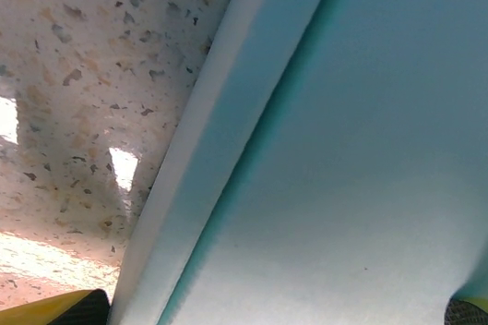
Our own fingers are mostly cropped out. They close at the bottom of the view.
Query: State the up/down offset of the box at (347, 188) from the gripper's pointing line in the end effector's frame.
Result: Up: 4.2cm.
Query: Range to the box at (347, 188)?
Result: Around 6.5cm.
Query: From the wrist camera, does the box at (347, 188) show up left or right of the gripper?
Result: Right.
